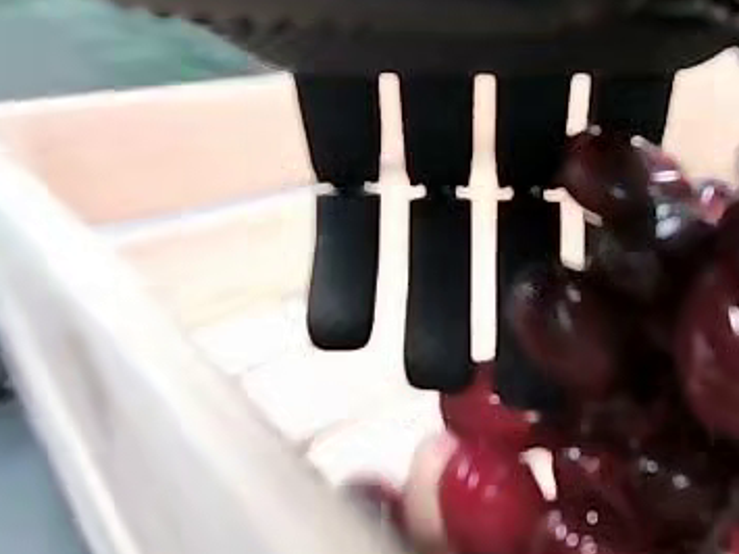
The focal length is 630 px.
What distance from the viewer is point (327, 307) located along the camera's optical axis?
123 mm

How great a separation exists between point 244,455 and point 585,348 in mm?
49

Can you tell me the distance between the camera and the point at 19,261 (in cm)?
16.5

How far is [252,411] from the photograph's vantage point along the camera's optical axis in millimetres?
95

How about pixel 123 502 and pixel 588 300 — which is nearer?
pixel 588 300

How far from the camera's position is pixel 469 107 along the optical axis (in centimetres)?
10.6

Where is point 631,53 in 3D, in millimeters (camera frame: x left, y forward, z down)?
(-29, 68, -25)

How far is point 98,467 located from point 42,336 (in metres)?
0.033

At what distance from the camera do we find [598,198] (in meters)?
0.094

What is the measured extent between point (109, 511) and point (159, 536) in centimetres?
4.2

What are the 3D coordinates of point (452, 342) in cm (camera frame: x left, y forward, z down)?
(-1.6, 11.8, 1.2)

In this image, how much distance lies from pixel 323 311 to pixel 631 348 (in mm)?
58

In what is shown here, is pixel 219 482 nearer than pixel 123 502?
Yes

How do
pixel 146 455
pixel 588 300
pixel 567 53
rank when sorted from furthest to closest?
pixel 146 455
pixel 588 300
pixel 567 53

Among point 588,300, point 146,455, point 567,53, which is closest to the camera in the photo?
point 567,53

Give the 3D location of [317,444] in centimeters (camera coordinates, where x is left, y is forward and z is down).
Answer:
(2.1, 27.5, 7.0)

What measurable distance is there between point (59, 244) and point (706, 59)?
0.406 ft

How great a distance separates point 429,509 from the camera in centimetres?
12.2

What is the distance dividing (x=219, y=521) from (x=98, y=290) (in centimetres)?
4.9

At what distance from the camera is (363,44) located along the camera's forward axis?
7.3 centimetres

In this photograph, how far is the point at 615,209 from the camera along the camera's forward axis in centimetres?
9.1

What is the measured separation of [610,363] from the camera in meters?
0.089

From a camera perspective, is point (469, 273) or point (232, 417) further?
point (469, 273)
